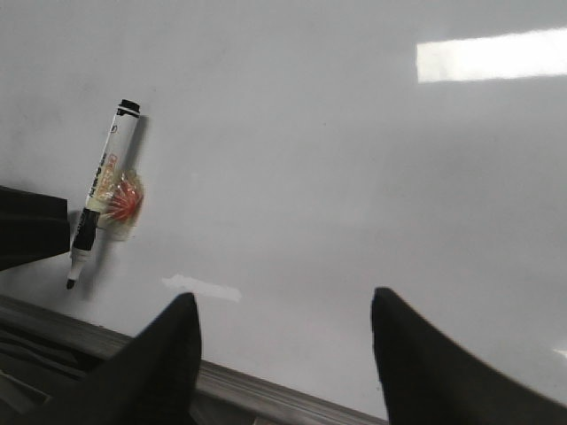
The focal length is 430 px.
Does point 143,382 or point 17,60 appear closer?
point 143,382

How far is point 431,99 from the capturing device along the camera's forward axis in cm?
24.9

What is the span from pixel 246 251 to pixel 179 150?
3.72 inches

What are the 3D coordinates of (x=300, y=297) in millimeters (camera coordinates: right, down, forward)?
(8, 57, 265)

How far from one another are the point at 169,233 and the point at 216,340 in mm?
83

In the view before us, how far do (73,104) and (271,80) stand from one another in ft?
0.618

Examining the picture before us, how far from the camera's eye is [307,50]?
0.934 ft

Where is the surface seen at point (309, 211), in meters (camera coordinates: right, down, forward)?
(0.014, 0.005, 0.269)

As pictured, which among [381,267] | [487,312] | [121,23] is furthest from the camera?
[121,23]

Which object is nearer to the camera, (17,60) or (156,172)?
(156,172)

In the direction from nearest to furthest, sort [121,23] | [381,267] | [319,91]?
[381,267] → [319,91] → [121,23]

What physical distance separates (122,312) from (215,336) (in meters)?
0.082

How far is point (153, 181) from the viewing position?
0.325 metres

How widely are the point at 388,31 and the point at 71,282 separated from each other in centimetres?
28.9

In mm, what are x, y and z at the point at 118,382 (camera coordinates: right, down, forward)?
(-29, 31, 75)

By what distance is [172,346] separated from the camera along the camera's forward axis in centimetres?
9.2

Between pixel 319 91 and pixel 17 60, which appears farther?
pixel 17 60

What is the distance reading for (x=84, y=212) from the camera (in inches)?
12.60

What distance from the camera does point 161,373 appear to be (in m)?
0.084

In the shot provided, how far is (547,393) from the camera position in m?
0.213

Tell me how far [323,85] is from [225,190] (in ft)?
0.313

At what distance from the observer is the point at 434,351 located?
0.284 feet

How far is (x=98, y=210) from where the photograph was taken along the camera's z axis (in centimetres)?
32.1
